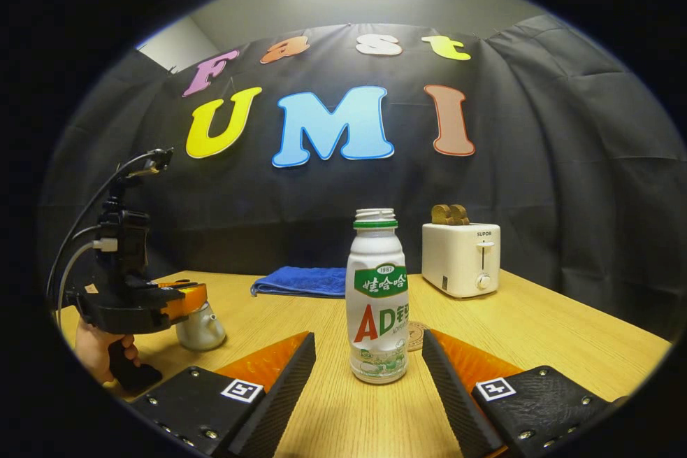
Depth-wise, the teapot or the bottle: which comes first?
the bottle

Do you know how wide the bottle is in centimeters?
5.5 centimetres

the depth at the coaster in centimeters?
29.8 centimetres

